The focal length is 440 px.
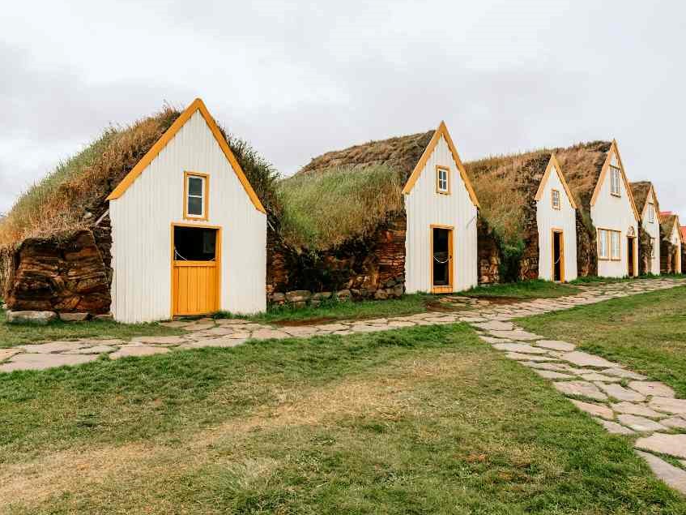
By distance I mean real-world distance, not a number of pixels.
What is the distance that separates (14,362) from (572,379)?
7690mm

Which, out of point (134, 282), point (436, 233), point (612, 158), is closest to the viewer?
point (134, 282)

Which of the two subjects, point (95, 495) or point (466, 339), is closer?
point (95, 495)

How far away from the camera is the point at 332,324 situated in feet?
33.0

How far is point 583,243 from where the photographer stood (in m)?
22.9

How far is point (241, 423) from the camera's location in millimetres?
4499

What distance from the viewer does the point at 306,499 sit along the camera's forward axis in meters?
3.01

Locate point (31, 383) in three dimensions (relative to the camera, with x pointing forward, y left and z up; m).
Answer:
(5.49, 3.82, -1.54)

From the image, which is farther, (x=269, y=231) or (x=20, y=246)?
(x=269, y=231)

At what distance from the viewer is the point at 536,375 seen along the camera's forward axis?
6.00m

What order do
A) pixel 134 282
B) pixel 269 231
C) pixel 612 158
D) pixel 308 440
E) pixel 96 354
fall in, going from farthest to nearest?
pixel 612 158 → pixel 269 231 → pixel 134 282 → pixel 96 354 → pixel 308 440

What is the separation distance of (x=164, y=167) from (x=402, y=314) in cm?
694

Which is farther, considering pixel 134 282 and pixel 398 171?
pixel 398 171

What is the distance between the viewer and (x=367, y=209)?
1434 centimetres

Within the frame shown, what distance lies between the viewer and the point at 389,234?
567 inches

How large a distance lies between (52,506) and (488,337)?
7416 millimetres

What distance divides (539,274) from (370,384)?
16.9 metres

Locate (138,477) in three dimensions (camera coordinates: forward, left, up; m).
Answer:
(3.40, 1.56, -1.68)

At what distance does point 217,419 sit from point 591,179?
26.1 metres

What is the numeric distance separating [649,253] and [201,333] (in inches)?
1181

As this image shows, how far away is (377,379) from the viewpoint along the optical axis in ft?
19.4

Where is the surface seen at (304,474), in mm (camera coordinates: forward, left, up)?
(3322, 284, -1620)

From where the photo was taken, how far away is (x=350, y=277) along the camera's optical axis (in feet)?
43.8
